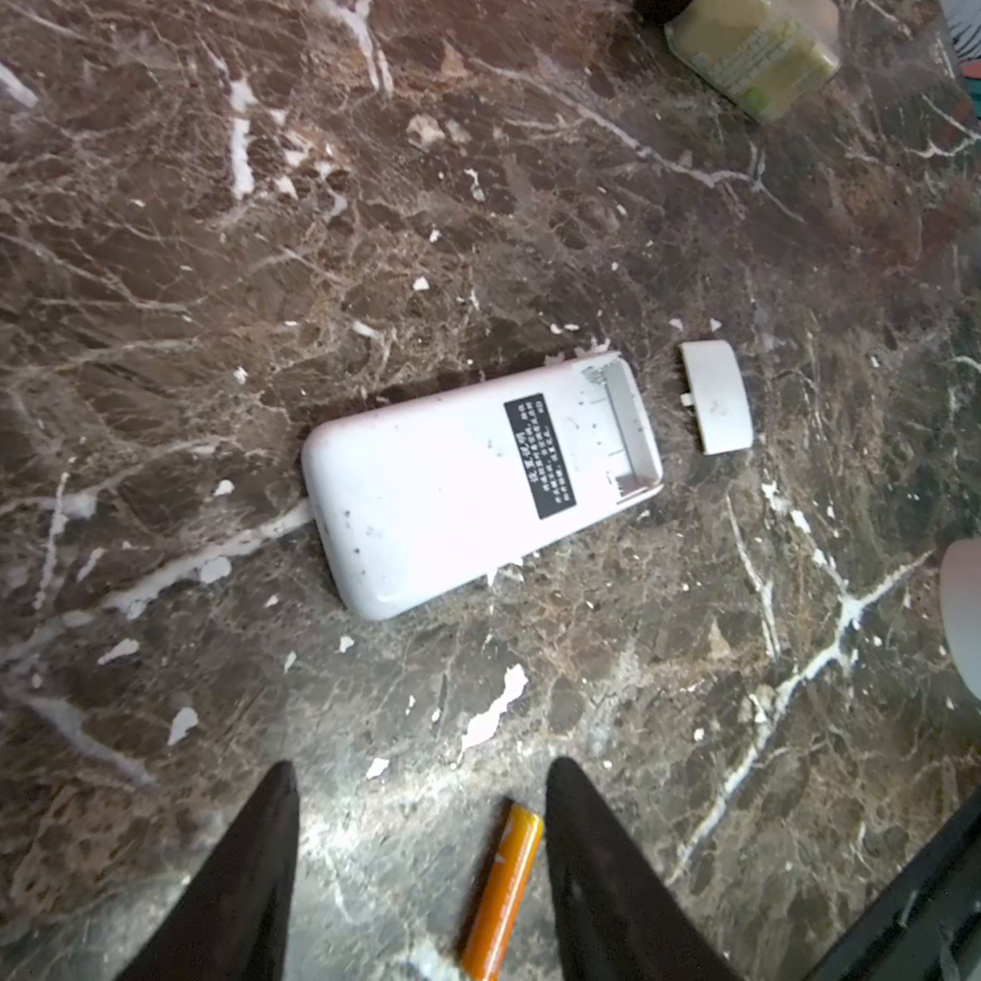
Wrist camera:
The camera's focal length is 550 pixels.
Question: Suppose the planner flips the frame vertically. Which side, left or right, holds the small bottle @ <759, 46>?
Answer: right

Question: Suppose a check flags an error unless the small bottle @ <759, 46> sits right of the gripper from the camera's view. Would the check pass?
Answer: yes

